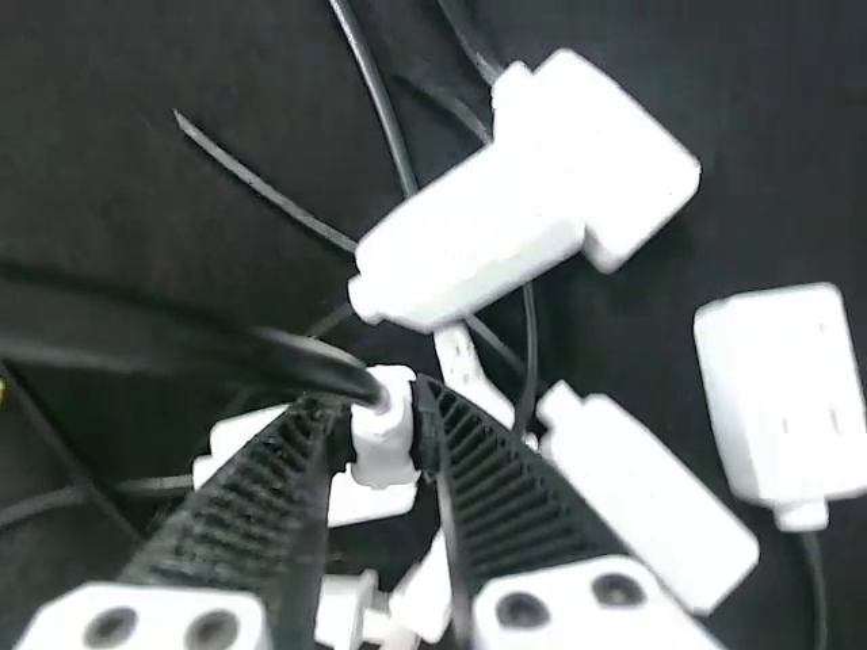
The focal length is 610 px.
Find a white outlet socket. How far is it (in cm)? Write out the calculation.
Pixel: (783, 386)
Edges: (763, 292), (811, 530)
Apparent size = sqrt((811 - 763)^2 + (530 - 292)^2) = 243 px
Real size ≈ 5.8 cm
Depth = focal length * real size / apparent size = 610 * 5.8 / 243 = 14.6 cm
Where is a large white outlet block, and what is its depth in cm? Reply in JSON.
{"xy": [520, 225], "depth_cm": 13.3}
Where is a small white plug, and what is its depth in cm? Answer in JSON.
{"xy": [384, 440], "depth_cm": 11.9}
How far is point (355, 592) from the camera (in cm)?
15.7
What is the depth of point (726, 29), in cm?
17.4
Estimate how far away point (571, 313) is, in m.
0.17
